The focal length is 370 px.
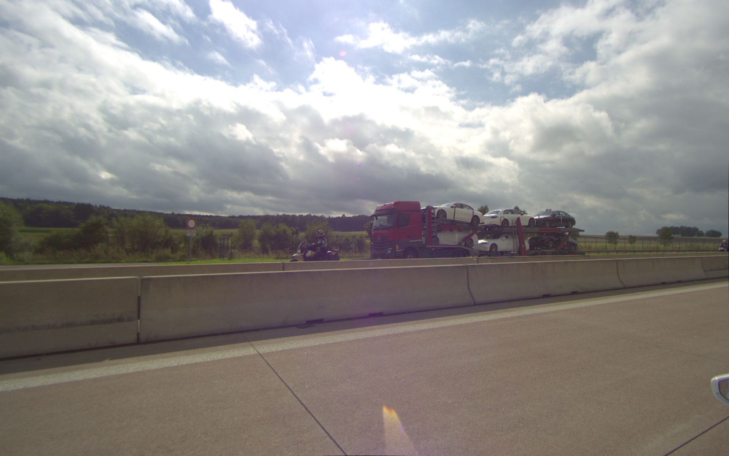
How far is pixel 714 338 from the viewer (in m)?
5.44

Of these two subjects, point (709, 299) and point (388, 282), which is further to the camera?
point (709, 299)

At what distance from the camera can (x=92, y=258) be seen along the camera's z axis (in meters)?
28.1

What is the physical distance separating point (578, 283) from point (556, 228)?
21391mm

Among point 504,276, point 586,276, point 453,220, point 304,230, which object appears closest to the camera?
point 504,276

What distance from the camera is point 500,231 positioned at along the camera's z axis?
29.2m

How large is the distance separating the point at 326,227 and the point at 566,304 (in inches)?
2728

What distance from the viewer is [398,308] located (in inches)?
271

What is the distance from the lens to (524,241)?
90.1 feet

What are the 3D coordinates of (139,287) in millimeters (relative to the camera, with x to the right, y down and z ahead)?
(-3036, 727, 4989)

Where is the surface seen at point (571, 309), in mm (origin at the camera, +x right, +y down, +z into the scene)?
(4003, 1482, 7326)

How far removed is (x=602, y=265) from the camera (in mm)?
10723

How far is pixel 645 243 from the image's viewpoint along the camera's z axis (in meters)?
59.9

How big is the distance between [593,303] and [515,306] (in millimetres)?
1865

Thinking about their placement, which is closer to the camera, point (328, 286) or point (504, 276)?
point (328, 286)

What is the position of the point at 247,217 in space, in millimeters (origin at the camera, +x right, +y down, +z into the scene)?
(-22382, -2452, 69677)

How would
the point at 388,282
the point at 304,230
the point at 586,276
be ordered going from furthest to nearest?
the point at 304,230
the point at 586,276
the point at 388,282

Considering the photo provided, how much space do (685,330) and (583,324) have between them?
1469 mm

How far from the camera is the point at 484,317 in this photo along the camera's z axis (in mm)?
6635

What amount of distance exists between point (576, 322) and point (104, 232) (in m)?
66.6

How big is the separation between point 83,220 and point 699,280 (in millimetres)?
68257

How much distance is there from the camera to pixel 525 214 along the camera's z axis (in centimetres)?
2790

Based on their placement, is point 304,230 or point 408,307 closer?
point 408,307
